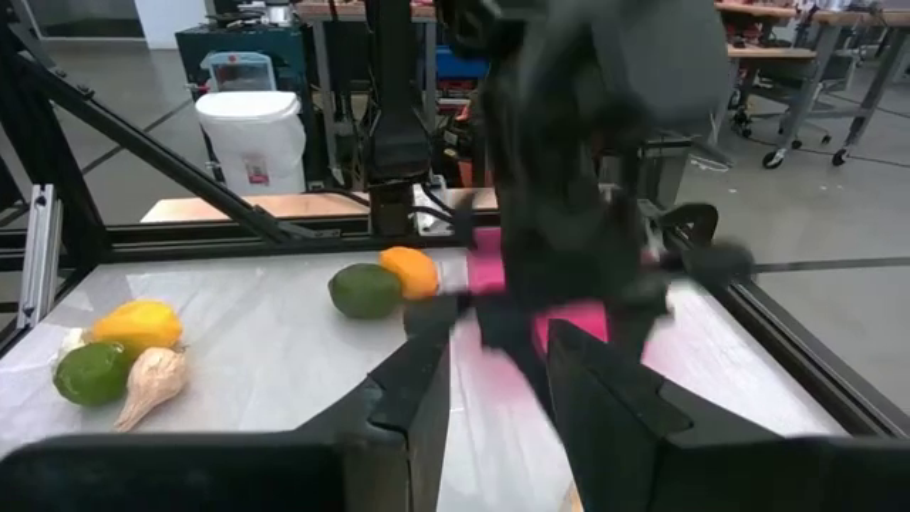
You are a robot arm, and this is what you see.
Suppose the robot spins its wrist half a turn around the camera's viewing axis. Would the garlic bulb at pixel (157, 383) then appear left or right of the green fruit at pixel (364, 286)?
right
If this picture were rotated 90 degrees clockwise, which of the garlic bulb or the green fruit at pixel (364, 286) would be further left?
the garlic bulb
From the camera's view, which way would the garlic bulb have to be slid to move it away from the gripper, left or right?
left
